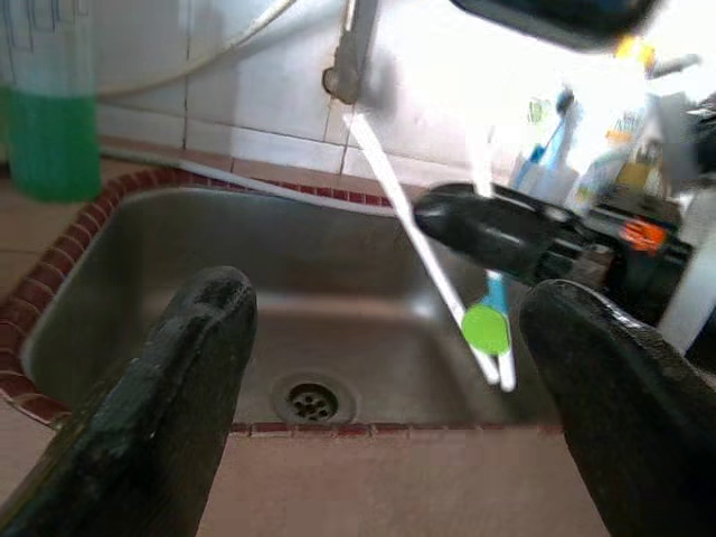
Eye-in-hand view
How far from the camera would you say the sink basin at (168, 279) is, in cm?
Approximately 45.7 centimetres

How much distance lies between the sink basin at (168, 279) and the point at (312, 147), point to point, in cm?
Approximately 22.3 centimetres

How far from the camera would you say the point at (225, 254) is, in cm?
Approximately 48.2 centimetres

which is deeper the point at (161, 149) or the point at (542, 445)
The point at (161, 149)

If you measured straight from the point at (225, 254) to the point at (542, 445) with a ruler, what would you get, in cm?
Approximately 36.4 centimetres

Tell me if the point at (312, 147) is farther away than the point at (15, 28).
Yes

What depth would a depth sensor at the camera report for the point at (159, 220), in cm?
Approximately 42.6 centimetres

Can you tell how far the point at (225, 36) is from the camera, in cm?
Approximately 46.0 centimetres

